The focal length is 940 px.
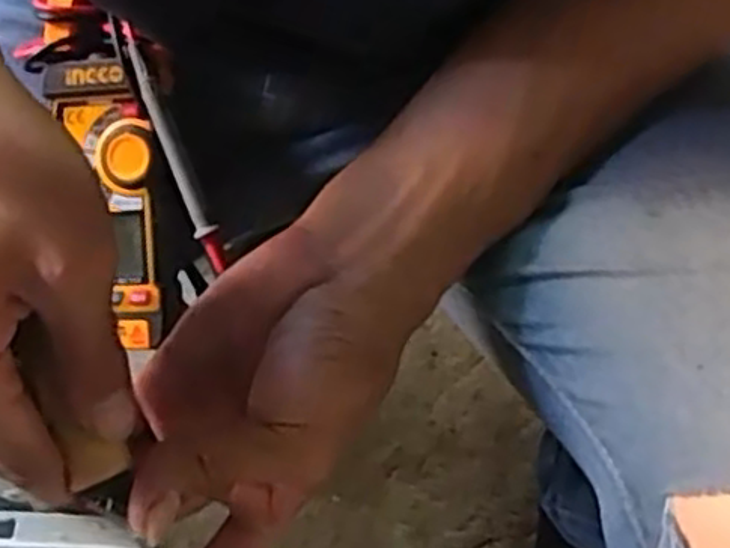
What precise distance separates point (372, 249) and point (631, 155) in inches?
4.10

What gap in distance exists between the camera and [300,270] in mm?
351

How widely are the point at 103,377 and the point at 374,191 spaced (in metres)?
0.120

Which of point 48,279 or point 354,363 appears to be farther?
point 354,363

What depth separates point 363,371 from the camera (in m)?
0.344

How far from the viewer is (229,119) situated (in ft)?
1.443

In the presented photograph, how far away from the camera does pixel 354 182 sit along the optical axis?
14.33 inches

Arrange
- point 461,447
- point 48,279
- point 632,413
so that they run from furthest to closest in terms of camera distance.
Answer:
1. point 461,447
2. point 632,413
3. point 48,279

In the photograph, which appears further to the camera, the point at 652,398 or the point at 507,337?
the point at 507,337

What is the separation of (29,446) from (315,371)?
97 millimetres

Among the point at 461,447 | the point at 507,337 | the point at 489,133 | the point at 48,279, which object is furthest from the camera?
the point at 461,447

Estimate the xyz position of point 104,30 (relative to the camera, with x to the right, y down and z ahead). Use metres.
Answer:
(-0.117, -0.109, 0.422)

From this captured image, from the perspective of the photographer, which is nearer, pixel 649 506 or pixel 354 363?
pixel 649 506

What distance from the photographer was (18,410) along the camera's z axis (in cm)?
30.2

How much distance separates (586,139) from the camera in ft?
1.187

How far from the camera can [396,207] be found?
1.167 feet

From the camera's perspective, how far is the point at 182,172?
416 mm

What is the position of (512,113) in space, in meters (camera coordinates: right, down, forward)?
(0.055, -0.060, 0.350)

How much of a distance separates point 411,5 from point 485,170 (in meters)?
0.067

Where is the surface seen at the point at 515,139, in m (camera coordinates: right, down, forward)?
(0.057, -0.051, 0.352)

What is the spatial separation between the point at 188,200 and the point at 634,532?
0.230m

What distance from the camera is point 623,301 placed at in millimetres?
327
